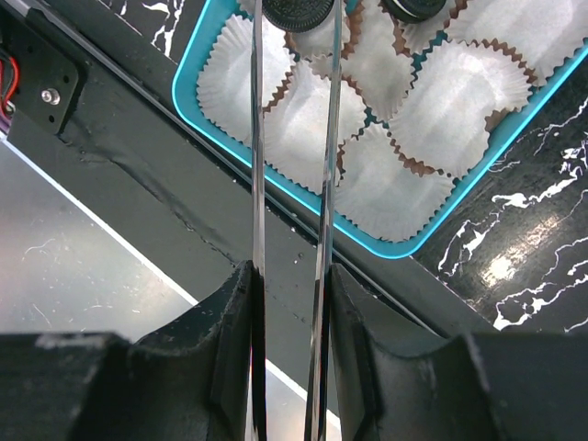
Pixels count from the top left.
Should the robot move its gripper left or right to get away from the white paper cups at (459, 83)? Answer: left
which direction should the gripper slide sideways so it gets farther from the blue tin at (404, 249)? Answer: left
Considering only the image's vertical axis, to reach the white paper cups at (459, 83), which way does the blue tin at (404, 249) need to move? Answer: up
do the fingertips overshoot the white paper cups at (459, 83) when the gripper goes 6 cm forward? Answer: no
